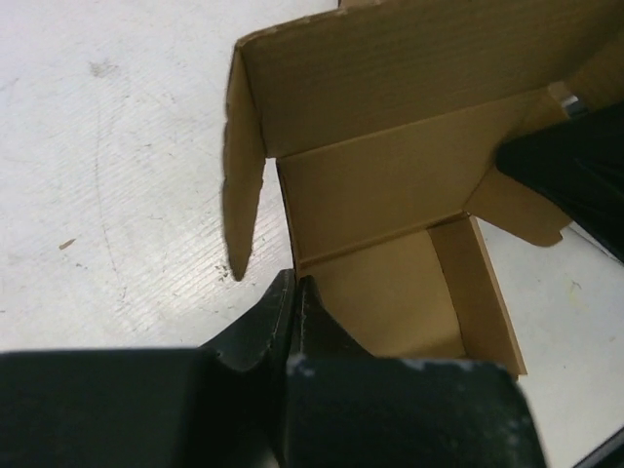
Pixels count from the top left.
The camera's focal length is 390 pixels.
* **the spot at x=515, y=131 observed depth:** 14.8 centimetres
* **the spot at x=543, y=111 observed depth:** 13.5 centimetres
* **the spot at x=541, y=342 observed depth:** 28.6 centimetres
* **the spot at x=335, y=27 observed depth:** 8.6 centimetres
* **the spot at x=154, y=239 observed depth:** 27.3 centimetres
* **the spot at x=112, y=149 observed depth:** 27.5 centimetres
